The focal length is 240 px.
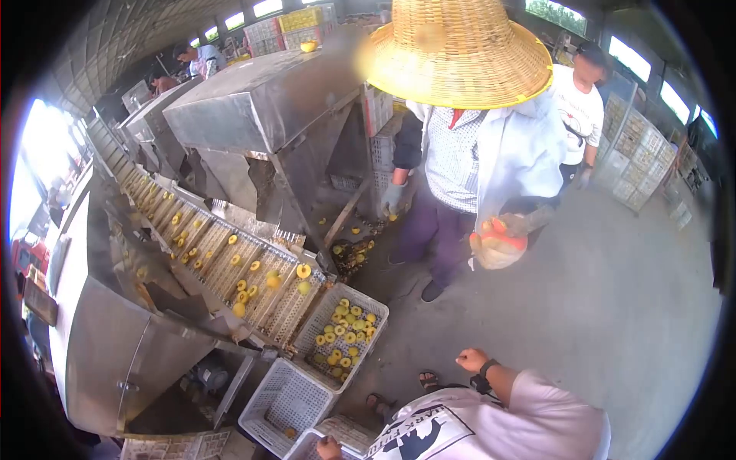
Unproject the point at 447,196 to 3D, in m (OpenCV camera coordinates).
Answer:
(0.238, -0.122, 0.696)

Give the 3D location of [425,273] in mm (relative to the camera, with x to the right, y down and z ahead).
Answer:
(339, 231, 1425)

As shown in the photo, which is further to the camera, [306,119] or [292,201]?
[292,201]

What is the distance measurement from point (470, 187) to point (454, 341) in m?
1.002

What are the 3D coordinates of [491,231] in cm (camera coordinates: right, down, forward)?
(20.7, -0.7, 36.6)

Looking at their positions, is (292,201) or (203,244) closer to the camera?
(292,201)

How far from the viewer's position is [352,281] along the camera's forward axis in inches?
63.92

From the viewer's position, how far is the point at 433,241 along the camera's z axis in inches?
52.91

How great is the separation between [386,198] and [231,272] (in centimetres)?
89.5

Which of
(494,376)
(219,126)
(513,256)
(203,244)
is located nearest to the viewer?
(513,256)

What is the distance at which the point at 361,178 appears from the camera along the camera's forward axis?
143.2 centimetres

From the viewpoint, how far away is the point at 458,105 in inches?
10.26

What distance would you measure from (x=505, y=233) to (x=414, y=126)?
594 mm

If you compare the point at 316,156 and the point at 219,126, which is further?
the point at 316,156

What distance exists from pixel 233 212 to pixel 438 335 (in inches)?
56.13

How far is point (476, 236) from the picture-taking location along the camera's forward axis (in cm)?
41.4

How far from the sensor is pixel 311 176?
3.032 ft

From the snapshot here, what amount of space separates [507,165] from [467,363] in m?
0.552

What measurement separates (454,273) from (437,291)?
0.183 meters

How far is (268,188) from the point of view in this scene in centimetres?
94.3

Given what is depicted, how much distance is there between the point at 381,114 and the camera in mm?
1248

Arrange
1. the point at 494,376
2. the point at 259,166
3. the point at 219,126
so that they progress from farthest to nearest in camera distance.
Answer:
1. the point at 259,166
2. the point at 219,126
3. the point at 494,376

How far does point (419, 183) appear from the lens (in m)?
1.362
